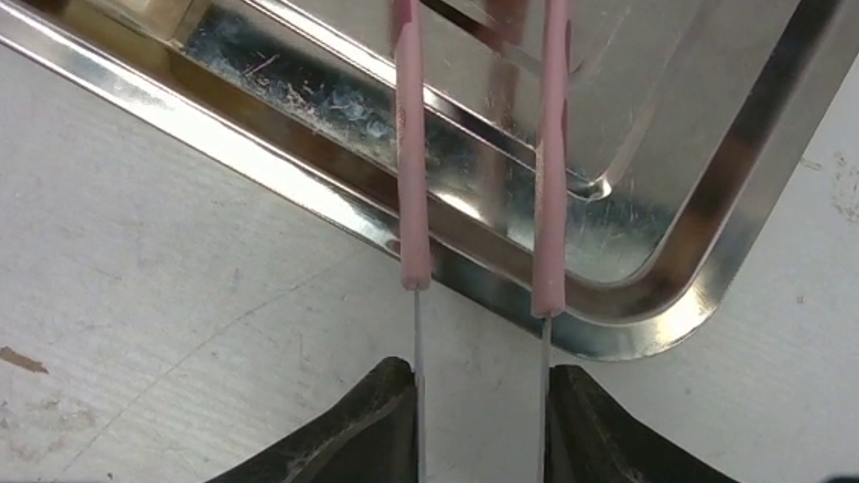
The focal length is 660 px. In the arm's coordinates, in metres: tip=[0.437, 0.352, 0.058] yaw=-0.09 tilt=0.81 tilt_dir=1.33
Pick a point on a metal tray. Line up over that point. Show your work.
Metal tray: pixel (724, 14)
Going straight down, the gripper lands at: (460, 344)
Offset right in the image ≈ 0.078 m
Offset up in the image ≈ 0.096 m
Image right, in the arm's axes = (cos(yaw), sin(yaw)) = (cos(-0.09), sin(-0.09)) = (0.996, -0.090)
Image up, in the arm's axes = (-sin(yaw), cos(yaw)) = (0.090, 0.996)
Move = offset right × image right + offset up × image up = 0.078 × (0.996, -0.090) + 0.096 × (0.090, 0.996) = (0.086, 0.089) m
New position = tip + move = (0.437, 0.352) + (0.086, 0.089) = (0.523, 0.441) m
Length of the move = √(0.086² + 0.089²) = 0.124 m
Lined up already (within 0.02 m)? 0.124 ≥ 0.02, so no
